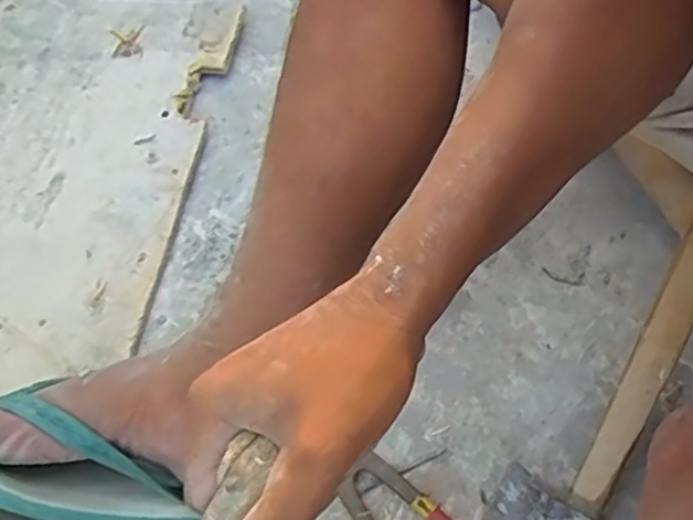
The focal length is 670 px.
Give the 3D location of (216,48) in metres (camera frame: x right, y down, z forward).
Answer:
(-0.135, -0.240, 0.819)

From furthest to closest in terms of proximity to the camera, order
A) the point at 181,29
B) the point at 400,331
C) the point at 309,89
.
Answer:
the point at 181,29
the point at 309,89
the point at 400,331

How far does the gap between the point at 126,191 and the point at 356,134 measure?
0.31 metres

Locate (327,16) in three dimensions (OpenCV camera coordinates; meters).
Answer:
(-0.008, -0.170, 0.488)

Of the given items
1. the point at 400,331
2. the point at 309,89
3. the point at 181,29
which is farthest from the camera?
the point at 181,29

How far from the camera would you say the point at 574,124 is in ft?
1.02

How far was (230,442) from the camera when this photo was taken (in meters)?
0.30

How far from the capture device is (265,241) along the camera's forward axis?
0.51 meters

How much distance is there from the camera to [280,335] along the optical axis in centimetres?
30.6

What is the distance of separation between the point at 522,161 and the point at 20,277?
0.52m

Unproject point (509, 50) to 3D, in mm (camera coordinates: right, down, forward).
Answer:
(82, -104, 324)

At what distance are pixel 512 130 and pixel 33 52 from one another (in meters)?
0.69

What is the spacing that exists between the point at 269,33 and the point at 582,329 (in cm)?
51.0

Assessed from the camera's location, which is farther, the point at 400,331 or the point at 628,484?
the point at 628,484

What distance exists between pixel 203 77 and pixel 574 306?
47.9 cm

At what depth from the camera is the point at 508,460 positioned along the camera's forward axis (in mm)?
520

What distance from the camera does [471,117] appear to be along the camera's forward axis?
32.4cm

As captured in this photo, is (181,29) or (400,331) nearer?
(400,331)

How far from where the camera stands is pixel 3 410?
0.50 metres

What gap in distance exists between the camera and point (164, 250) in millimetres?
676

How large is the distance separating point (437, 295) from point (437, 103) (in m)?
0.24

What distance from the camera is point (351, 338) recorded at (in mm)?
292

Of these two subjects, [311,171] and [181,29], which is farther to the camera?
[181,29]
